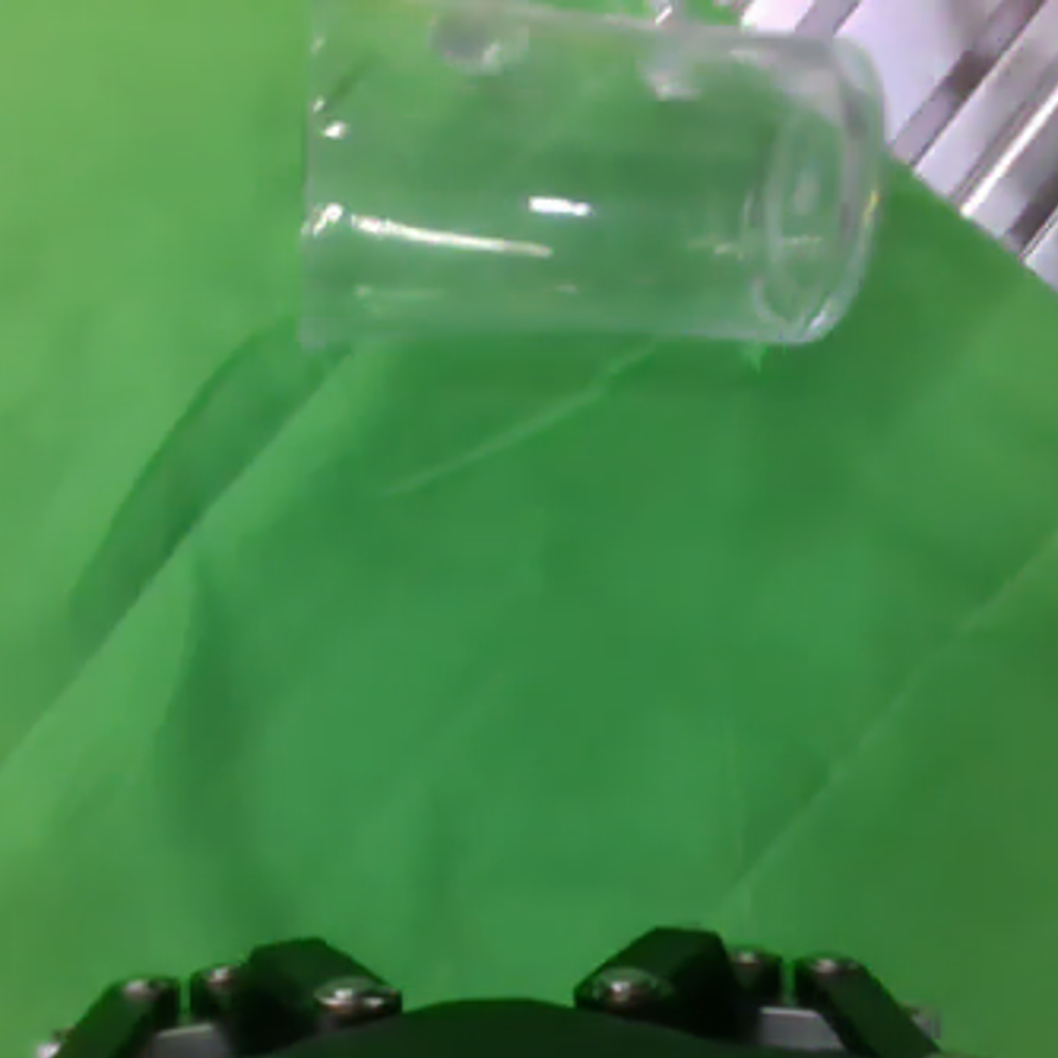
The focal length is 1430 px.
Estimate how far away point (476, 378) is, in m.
0.366
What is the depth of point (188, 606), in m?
0.369
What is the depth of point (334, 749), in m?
0.377
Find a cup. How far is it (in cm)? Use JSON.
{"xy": [590, 172], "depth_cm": 36.0}
